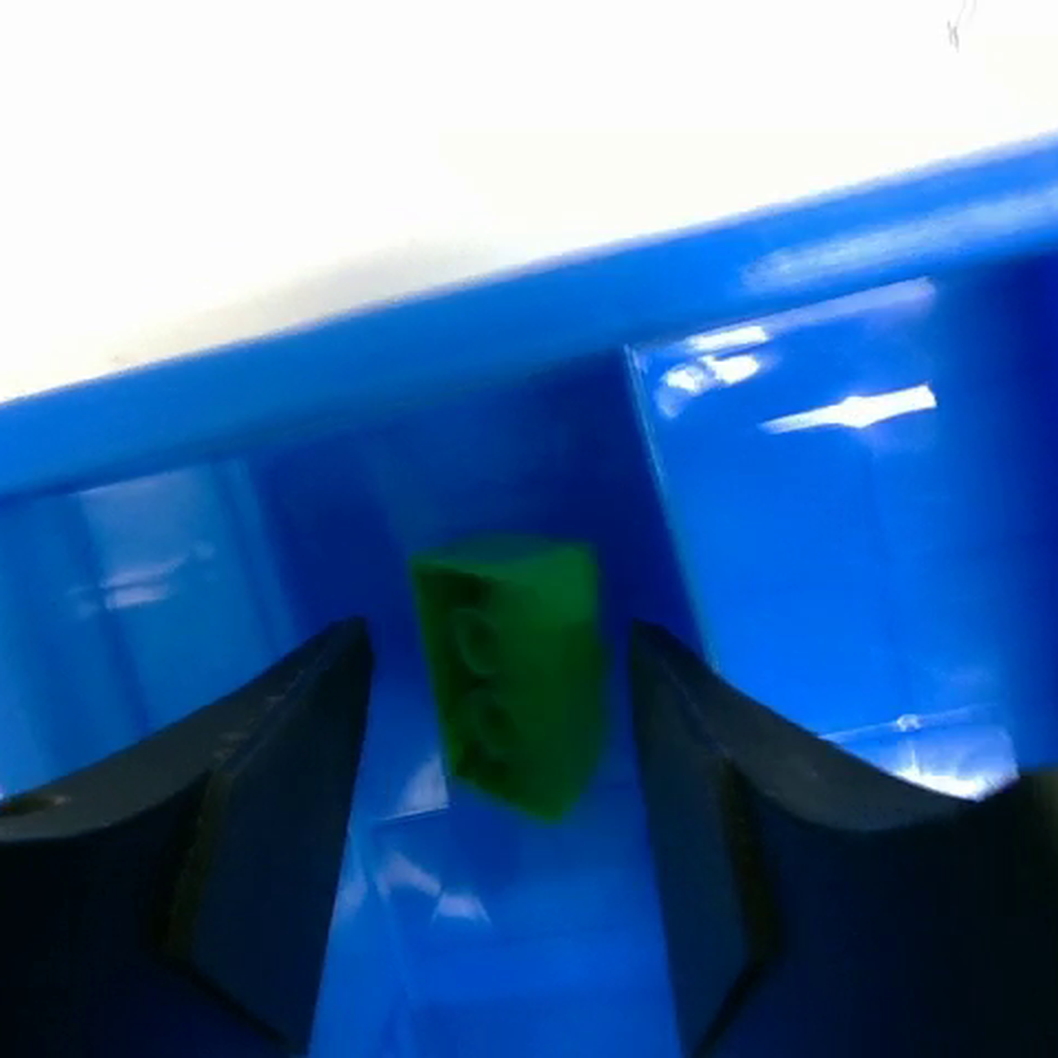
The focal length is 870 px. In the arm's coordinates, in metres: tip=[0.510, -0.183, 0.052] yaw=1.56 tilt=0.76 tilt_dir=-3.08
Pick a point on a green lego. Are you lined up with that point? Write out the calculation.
Green lego: pixel (510, 673)
Spot straight below the gripper: (496, 637)
Offset right in the image ≈ 0.004 m
Offset up in the image ≈ -0.003 m
Image right, in the arm's axes = (cos(yaw), sin(yaw)) = (cos(1.56), sin(1.56)) = (0.011, 1.000)
Image up, in the arm's axes = (-sin(yaw), cos(yaw)) = (-1.000, 0.011)
Move = offset right * image right + offset up * image up = 0.004 * (0.011, 1.000) + (-0.003) * (-1.000, 0.011) = (0.003, 0.004) m
New position = tip + move = (0.510, -0.183) + (0.003, 0.004) = (0.513, -0.179) m
Length of the move = sqrt(0.003^2 + 0.004^2) = 0.005 m
Lined up (within 0.02 m)? 0.005 < 0.02, so yes
